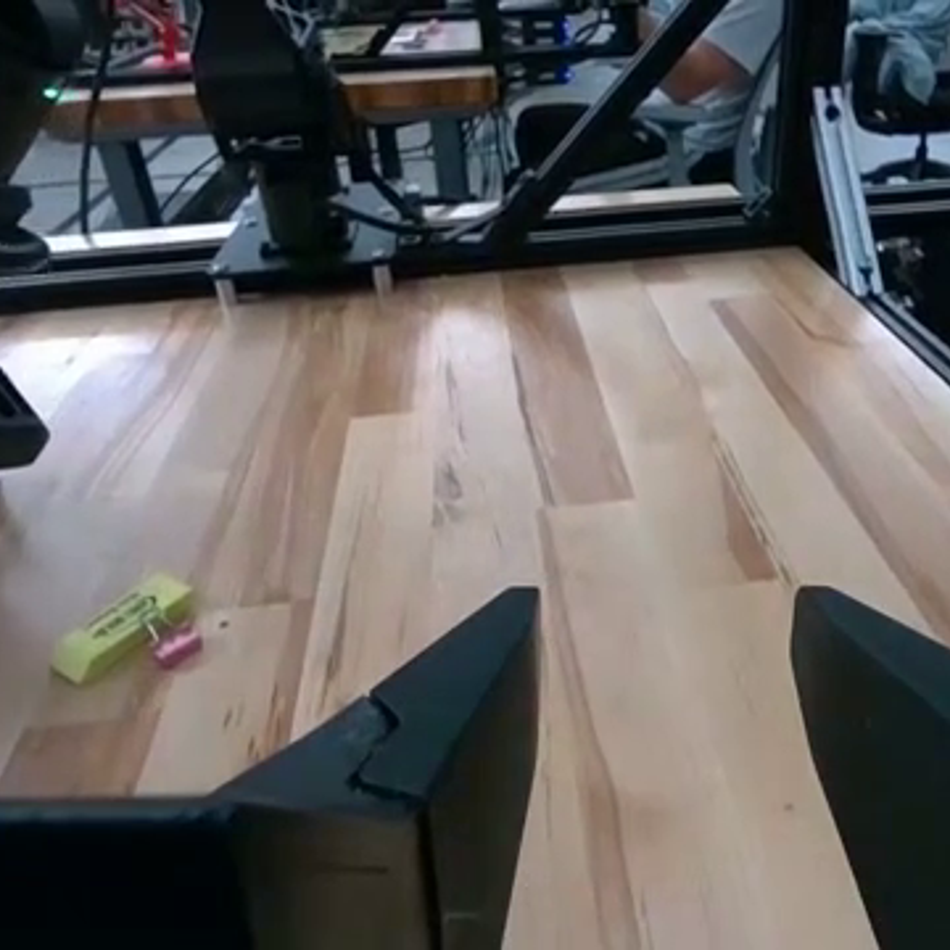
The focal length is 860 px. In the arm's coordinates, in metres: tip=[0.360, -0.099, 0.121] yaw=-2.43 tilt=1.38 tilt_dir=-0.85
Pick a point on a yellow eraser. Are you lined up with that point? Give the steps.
Yellow eraser: at (96, 645)
Spot straight below the gripper: below the picture
Error right in the picture: about -0.196 m
Error up in the picture: about 0.144 m
Picture right, in the arm's axes = (cos(yaw), sin(yaw)) = (cos(-2.43), sin(-2.43)) = (-0.757, -0.653)
Picture up, in the arm's axes = (-sin(yaw), cos(yaw)) = (0.653, -0.757)
Move = error right * picture right + error up * picture up = -0.196 * (-0.757, -0.653) + 0.144 * (0.653, -0.757) = (0.242, 0.019) m
New position = tip + move = (0.360, -0.099) + (0.242, 0.019) = (0.602, -0.080) m
Length of the move = sqrt(0.242^2 + 0.019^2) = 0.243 m
Lined up (within 0.02 m)? 0.243 >= 0.02, so no
